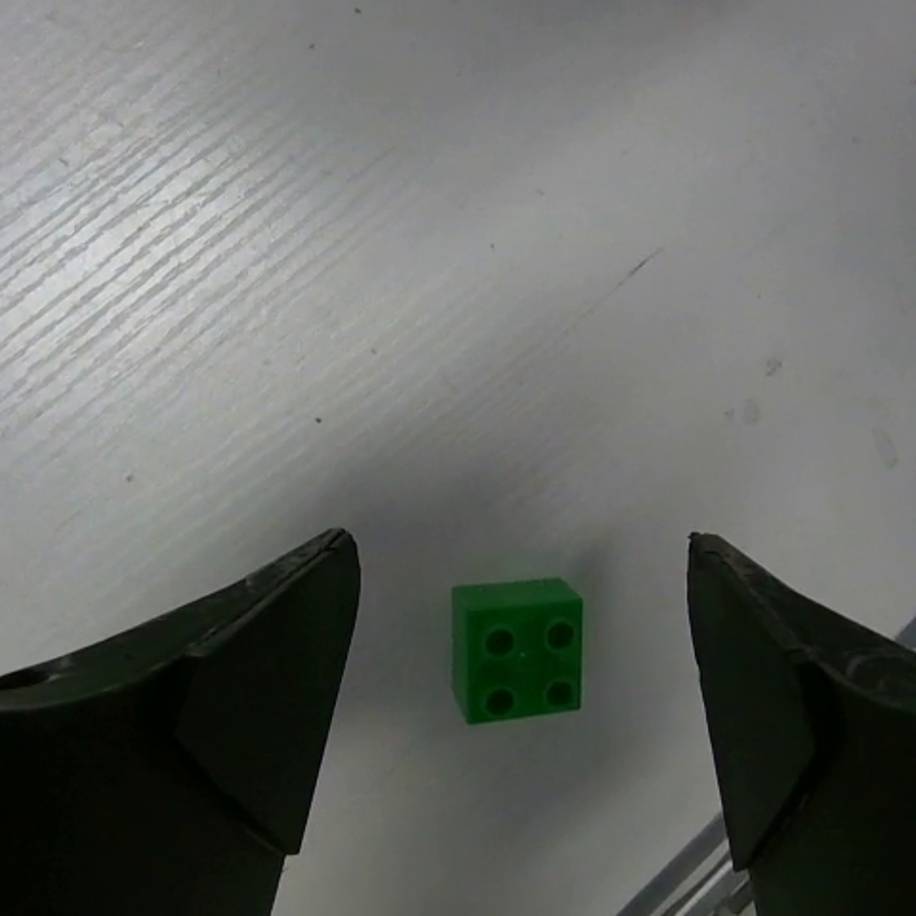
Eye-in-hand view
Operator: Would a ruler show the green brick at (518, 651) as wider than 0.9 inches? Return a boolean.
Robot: true
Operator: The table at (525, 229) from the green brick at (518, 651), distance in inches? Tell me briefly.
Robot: Looks like 4.3 inches.
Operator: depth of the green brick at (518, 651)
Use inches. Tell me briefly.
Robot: Its depth is about 7.7 inches.
